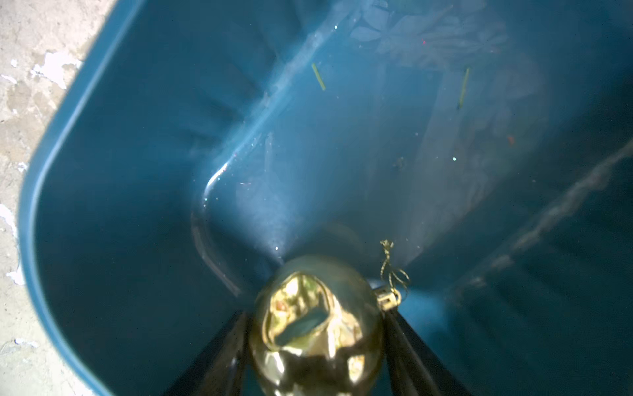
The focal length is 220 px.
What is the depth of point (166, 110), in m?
0.077
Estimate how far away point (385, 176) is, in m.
0.112
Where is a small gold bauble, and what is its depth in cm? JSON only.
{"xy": [315, 337], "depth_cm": 7.3}
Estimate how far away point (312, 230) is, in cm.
12.1
